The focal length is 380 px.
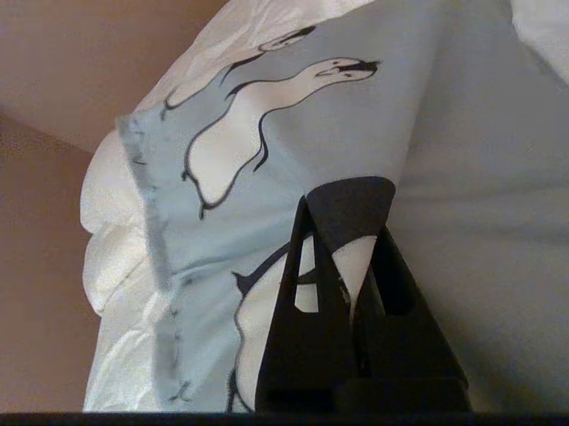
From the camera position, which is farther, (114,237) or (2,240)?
(2,240)

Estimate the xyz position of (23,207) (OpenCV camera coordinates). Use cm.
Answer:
(-144.7, -2.7, 221.9)

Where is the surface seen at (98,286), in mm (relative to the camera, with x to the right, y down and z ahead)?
(-624, 250, 1331)

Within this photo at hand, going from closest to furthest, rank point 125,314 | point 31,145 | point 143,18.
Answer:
point 125,314 → point 143,18 → point 31,145

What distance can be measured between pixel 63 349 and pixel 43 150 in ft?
4.022

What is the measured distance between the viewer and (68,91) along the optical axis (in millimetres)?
2266

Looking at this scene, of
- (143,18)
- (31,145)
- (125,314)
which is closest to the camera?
(125,314)

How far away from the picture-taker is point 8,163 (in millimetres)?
2273

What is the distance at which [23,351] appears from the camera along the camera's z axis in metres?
1.907

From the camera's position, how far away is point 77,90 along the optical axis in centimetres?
226.6

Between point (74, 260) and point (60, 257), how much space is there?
0.073m

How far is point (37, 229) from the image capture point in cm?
221.7

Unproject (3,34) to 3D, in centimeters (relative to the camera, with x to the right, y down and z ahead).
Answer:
(-138.6, -88.7, 198.4)

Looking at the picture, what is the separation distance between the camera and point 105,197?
1.270 metres

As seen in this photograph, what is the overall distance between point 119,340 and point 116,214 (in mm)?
391

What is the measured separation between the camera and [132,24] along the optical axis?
6.598 feet

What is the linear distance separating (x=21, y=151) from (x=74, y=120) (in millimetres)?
346

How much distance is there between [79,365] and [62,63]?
1607mm

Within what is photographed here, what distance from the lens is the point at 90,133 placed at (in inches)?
98.87

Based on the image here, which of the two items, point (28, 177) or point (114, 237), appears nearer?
point (114, 237)

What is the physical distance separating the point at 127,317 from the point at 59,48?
1606mm

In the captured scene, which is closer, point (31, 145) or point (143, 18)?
point (143, 18)

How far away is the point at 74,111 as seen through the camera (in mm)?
2368
